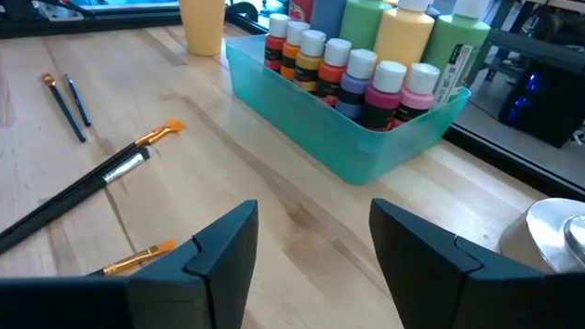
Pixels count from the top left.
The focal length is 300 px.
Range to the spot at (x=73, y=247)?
20.9 centimetres, roughly.
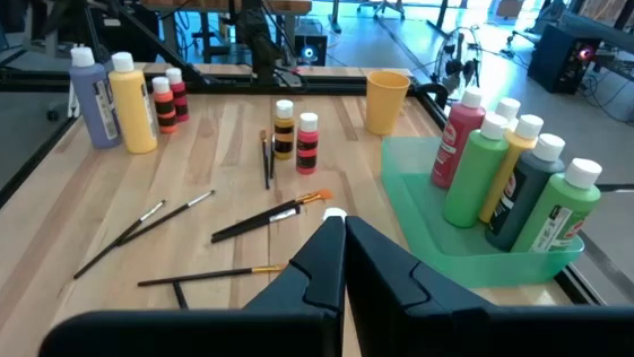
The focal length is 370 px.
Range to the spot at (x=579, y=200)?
37.3 centimetres, roughly.
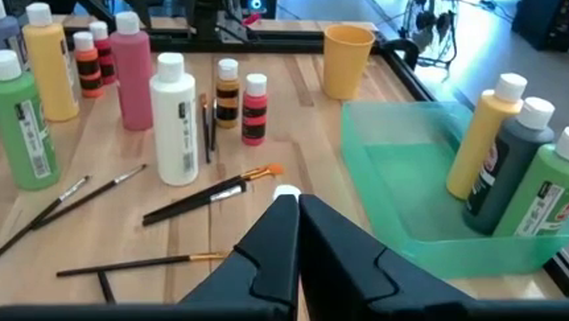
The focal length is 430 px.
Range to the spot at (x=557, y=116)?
245.0 centimetres, roughly.
